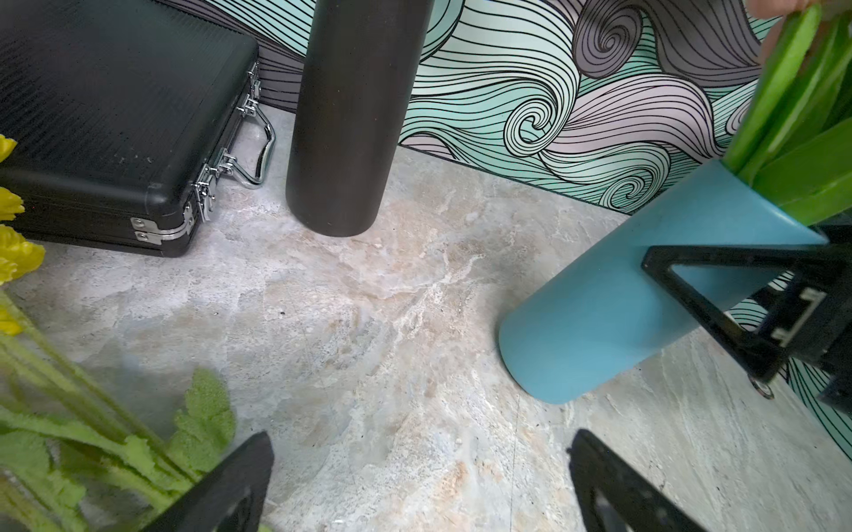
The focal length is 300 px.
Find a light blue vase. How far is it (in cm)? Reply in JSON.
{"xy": [599, 318], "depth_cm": 22.9}
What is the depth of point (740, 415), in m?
0.424
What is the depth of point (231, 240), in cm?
28.1
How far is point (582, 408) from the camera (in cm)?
32.1
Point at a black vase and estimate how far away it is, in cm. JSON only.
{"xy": [365, 43], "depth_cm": 20.6}
